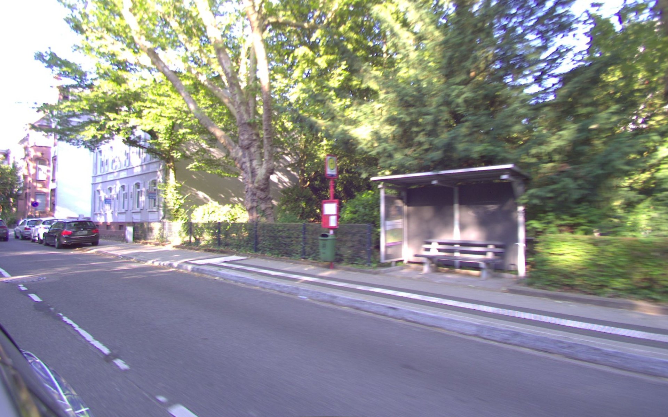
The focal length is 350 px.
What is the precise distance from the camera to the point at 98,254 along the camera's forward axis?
14.9m

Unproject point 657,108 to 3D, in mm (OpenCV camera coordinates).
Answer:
(7164, -2095, 7560)

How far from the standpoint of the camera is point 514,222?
791cm

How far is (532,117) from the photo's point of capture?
7.89m

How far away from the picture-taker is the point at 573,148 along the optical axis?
719 centimetres

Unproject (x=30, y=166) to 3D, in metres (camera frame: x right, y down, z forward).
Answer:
(-35.59, -4.67, 41.37)

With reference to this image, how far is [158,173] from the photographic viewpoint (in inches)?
901

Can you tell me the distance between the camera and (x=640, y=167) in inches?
258

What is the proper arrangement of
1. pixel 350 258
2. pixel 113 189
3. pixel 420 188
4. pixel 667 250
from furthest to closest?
pixel 113 189
pixel 350 258
pixel 420 188
pixel 667 250

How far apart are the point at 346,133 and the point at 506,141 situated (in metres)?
3.57

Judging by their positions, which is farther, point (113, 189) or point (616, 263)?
point (113, 189)

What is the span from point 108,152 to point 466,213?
30182mm

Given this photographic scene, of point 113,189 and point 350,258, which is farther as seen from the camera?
point 113,189

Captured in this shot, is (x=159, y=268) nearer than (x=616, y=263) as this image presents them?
No

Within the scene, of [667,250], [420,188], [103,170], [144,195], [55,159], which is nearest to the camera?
[667,250]

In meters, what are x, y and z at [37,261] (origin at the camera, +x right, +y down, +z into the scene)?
(-9.82, 1.77, 11.69)

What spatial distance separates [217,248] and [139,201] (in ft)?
46.8

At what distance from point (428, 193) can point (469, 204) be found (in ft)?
3.72

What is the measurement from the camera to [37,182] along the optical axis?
40416 mm

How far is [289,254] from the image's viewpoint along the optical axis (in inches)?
443

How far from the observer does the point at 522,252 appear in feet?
25.2

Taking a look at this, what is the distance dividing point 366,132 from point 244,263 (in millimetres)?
5402

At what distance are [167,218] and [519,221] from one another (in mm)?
18755
